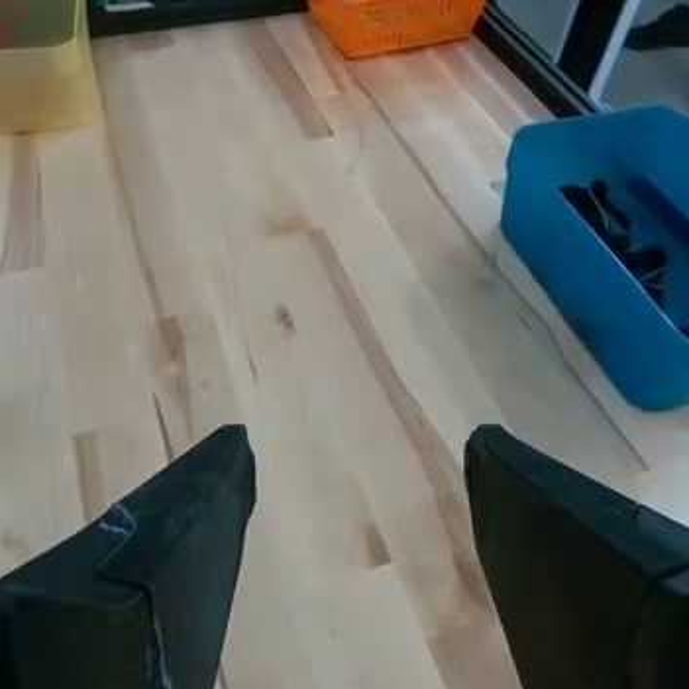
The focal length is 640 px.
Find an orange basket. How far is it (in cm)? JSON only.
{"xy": [371, 28], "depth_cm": 53.9}
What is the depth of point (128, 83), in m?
0.529
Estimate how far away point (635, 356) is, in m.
0.329
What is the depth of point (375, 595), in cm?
28.2
